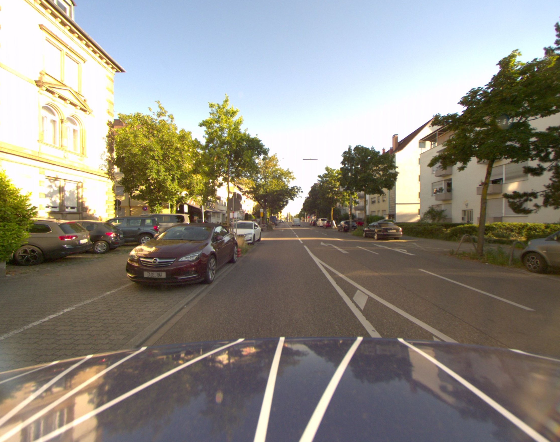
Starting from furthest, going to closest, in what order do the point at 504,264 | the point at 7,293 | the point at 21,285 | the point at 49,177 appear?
the point at 49,177 > the point at 504,264 > the point at 21,285 > the point at 7,293

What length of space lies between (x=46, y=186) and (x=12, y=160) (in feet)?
6.80

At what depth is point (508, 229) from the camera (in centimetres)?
1503

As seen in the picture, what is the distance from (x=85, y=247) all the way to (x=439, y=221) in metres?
30.1

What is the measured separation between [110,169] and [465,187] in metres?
32.3

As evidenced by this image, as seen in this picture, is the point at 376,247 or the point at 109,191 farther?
the point at 109,191

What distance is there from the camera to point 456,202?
975 inches

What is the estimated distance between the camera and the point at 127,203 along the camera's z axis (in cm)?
2909

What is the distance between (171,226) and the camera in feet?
50.9

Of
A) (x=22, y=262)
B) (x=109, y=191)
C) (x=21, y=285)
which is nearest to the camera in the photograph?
(x=21, y=285)

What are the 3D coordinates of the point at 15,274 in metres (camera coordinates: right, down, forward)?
(-7.76, 1.56, 6.84)

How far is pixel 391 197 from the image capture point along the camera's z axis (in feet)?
127

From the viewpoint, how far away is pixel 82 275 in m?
6.72

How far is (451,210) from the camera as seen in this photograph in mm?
25622

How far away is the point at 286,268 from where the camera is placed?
7.73m

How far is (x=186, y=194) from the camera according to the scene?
2701 centimetres

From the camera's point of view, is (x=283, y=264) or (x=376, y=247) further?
(x=376, y=247)

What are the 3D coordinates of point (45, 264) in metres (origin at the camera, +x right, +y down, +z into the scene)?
(-8.25, 1.53, 8.21)

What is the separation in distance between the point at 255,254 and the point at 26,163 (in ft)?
40.3

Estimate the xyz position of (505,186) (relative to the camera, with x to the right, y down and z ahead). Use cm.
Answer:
(1904, -287, 1917)

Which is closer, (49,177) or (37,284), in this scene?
(37,284)

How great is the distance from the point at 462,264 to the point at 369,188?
11.9 metres

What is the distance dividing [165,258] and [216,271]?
1507mm
